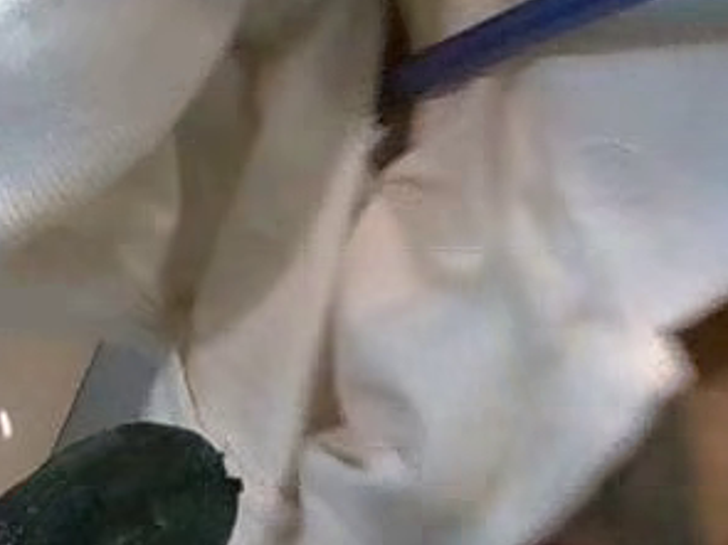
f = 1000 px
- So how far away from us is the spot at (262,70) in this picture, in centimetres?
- Approximately 18.1 cm.
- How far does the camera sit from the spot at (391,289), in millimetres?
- Approximately 179 mm.
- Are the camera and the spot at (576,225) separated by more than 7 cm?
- Yes.
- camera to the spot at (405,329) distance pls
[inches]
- Approximately 6.9 in.
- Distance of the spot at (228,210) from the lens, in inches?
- Approximately 7.4 in.
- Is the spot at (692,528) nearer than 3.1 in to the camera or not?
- No.
